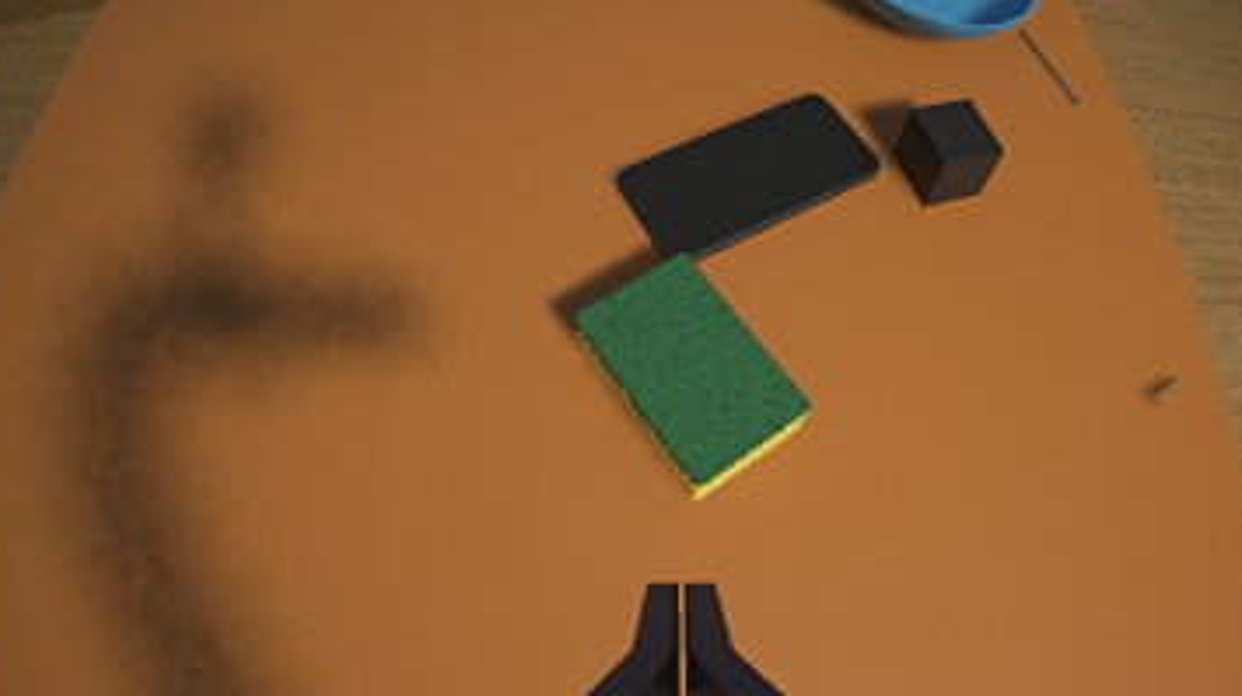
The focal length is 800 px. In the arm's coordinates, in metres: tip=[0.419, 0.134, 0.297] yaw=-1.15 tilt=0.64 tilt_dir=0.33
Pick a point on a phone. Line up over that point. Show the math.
Phone: at (746, 176)
Where the gripper would land if lowered straight down: (649, 661)
Gap right in the picture: about 0.056 m
Gap up in the picture: about 0.264 m
Picture right, in the arm's axes = (cos(yaw), sin(yaw)) = (cos(-1.15), sin(-1.15)) = (0.408, -0.913)
Picture up, in the arm's axes = (-sin(yaw), cos(yaw)) = (0.913, 0.408)
Move = gap right * picture right + gap up * picture up = 0.056 * (0.408, -0.913) + 0.264 * (0.913, 0.408) = (0.264, 0.057) m
Goal = tip + move = (0.419, 0.134) + (0.264, 0.057) = (0.683, 0.191) m
Distance to move = sqrt(0.264^2 + 0.057^2) = 0.270 m
Lined up before moving (within 0.02 m)? 0.270 >= 0.02, so no
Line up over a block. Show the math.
Block: at (946, 152)
Where the gripper would land if lowered straight down: (649, 661)
Gap right in the picture: about 0.167 m
Gap up in the picture: about 0.261 m
Picture right, in the arm's axes = (cos(yaw), sin(yaw)) = (cos(-1.15), sin(-1.15)) = (0.408, -0.913)
Picture up, in the arm's axes = (-sin(yaw), cos(yaw)) = (0.913, 0.408)
Move = gap right * picture right + gap up * picture up = 0.167 * (0.408, -0.913) + 0.261 * (0.913, 0.408) = (0.306, -0.046) m
Goal = tip + move = (0.419, 0.134) + (0.306, -0.046) = (0.725, 0.088) m
Distance to move = sqrt(0.306^2 + (-0.046)^2) = 0.309 m
Lined up before moving (within 0.02 m)? 0.309 >= 0.02, so no
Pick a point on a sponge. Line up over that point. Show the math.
Sponge: at (690, 375)
Where the gripper would land if lowered straight down: (649, 661)
Gap right in the picture: about 0.018 m
Gap up in the picture: about 0.129 m
Picture right, in the arm's axes = (cos(yaw), sin(yaw)) = (cos(-1.15), sin(-1.15)) = (0.408, -0.913)
Picture up, in the arm's axes = (-sin(yaw), cos(yaw)) = (0.913, 0.408)
Move = gap right * picture right + gap up * picture up = 0.018 * (0.408, -0.913) + 0.129 * (0.913, 0.408) = (0.125, 0.036) m
Goal = tip + move = (0.419, 0.134) + (0.125, 0.036) = (0.544, 0.170) m
Distance to move = sqrt(0.125^2 + 0.036^2) = 0.130 m
Lined up before moving (within 0.02 m)? 0.130 >= 0.02, so no
